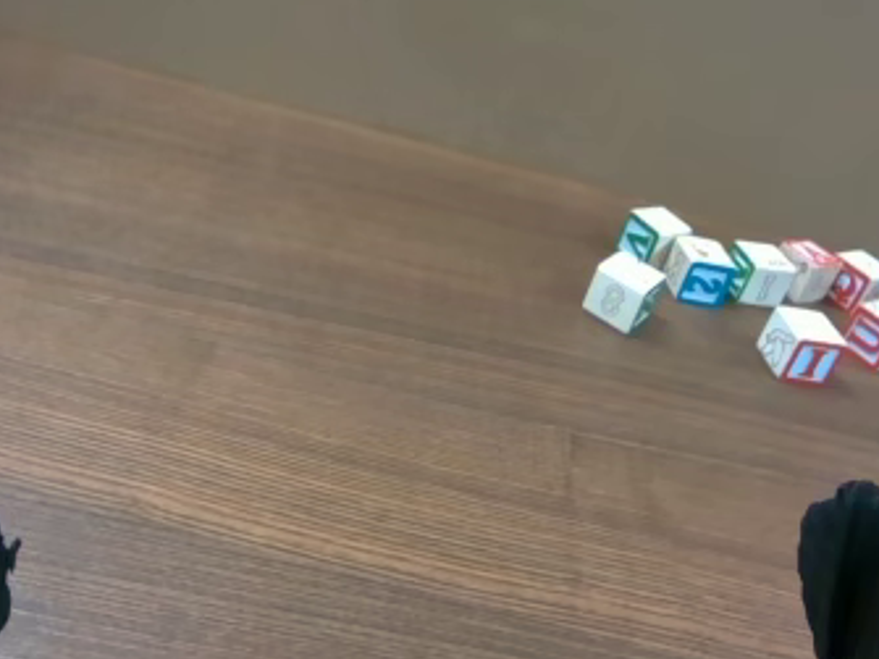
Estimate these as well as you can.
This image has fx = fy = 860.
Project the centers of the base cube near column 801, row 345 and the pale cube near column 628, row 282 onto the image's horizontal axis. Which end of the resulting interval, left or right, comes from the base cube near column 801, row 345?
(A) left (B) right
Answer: B
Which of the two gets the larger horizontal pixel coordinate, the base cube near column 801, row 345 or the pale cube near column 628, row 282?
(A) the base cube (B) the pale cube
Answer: A
